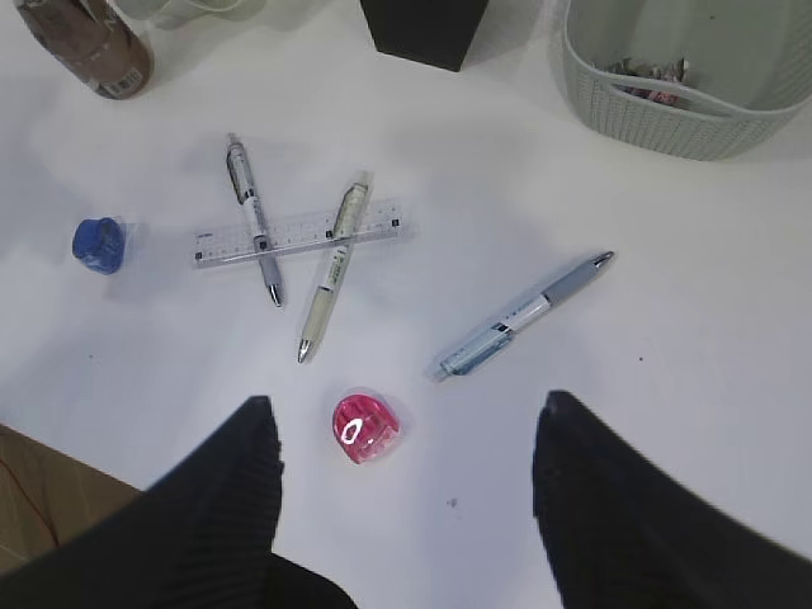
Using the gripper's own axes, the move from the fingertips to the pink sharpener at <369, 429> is 0.7 inches left, 7.2 inches down and 9.0 inches forward.
